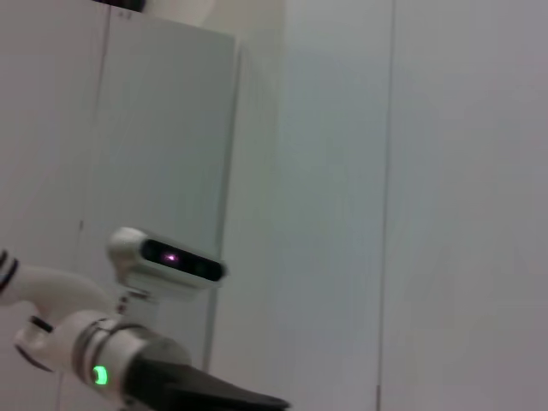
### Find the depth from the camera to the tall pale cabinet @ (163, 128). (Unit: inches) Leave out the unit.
59

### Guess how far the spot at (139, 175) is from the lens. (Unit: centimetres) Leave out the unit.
148

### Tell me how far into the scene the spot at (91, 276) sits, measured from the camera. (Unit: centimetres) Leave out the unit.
144

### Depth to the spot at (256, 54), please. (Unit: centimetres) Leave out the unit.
142

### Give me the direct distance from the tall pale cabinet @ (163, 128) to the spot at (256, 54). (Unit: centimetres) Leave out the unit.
34

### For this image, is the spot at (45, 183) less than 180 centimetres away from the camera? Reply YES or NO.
YES.

